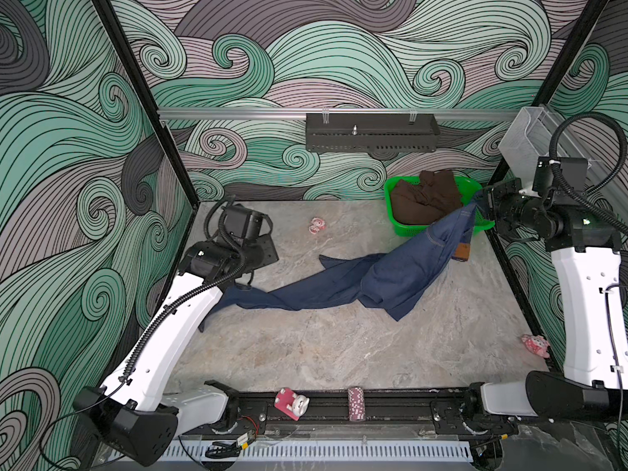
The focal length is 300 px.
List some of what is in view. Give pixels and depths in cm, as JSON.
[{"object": "horizontal aluminium back rail", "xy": [430, 112], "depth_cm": 97.9}, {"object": "small pink white toy", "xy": [316, 223], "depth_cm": 113.3}, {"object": "pink white clip object", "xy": [295, 405], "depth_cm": 70.3}, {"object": "brown folded trousers", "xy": [406, 193], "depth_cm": 115.9}, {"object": "black base rail", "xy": [439, 410], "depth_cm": 74.2}, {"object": "pink dotted cylinder block", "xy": [356, 401], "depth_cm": 74.3}]
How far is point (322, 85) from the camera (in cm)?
91.1
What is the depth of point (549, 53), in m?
0.858
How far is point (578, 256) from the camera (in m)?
0.416
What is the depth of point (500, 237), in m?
1.196
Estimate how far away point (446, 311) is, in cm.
94.3
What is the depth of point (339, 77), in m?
0.910
